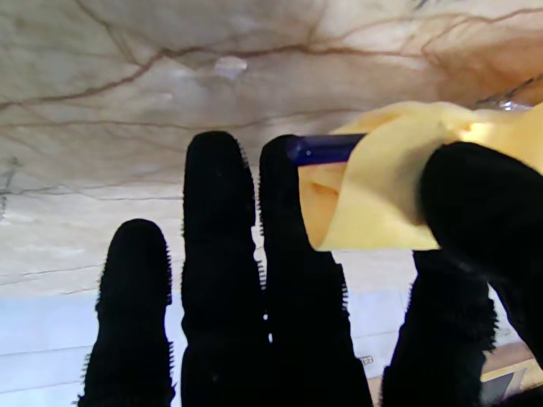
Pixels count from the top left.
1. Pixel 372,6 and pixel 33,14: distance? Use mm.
71 millimetres
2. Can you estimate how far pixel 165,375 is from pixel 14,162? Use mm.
86 millimetres
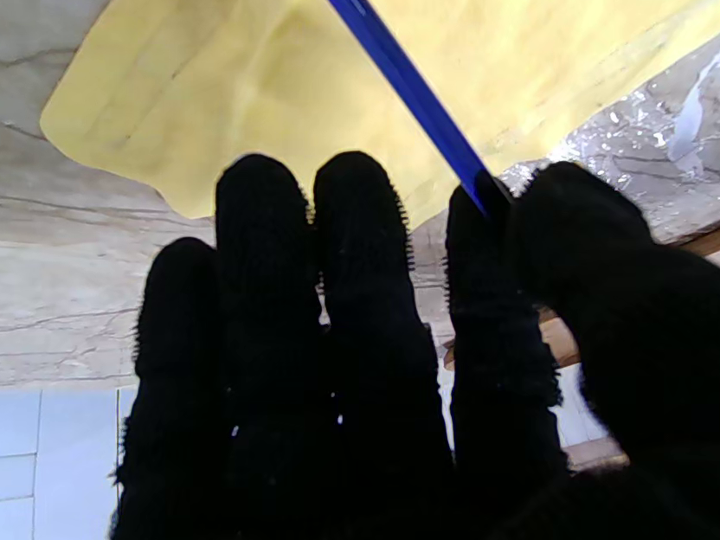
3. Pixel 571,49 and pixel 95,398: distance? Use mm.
378 millimetres
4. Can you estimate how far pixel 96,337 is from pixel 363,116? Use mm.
202 millimetres
